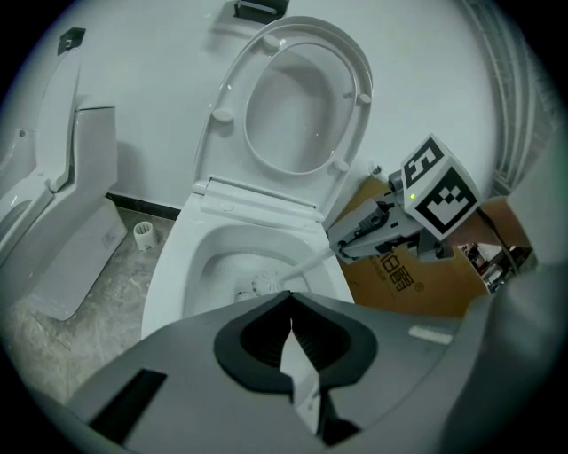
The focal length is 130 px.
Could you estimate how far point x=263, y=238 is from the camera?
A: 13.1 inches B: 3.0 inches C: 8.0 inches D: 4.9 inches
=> A: 13.1 inches
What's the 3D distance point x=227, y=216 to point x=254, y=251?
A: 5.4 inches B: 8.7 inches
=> A: 5.4 inches
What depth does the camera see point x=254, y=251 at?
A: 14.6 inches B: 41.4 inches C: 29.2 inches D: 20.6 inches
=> A: 14.6 inches
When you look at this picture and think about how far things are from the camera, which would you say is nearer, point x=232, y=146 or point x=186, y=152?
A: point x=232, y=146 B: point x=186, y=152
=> A: point x=232, y=146
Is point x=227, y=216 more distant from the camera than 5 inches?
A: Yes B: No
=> A: Yes
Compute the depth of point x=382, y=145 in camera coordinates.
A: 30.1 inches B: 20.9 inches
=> B: 20.9 inches
